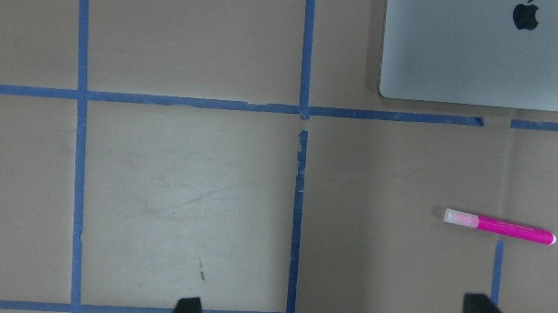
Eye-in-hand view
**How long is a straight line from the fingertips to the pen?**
39.7 centimetres

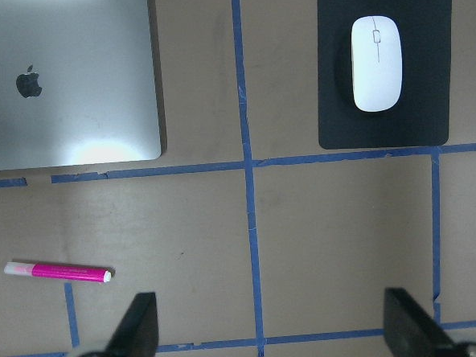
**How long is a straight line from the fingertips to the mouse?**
35.9 centimetres

